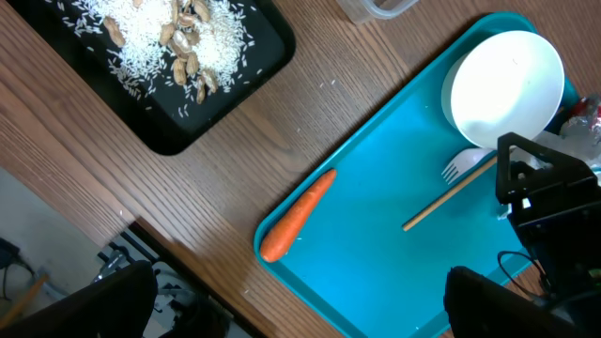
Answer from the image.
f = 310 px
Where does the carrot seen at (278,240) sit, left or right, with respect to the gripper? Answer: Left.
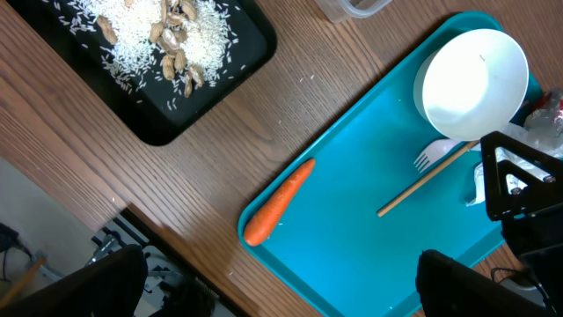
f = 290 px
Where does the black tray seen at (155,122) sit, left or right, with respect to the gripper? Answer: Left.
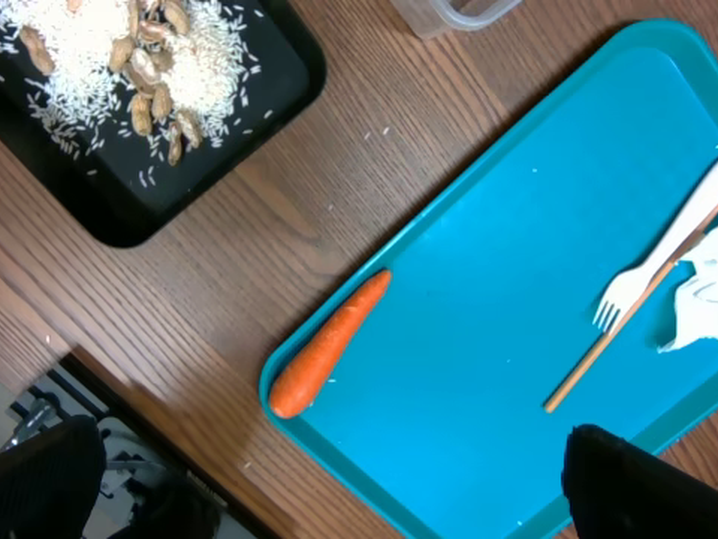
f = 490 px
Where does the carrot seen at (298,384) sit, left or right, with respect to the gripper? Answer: Left.
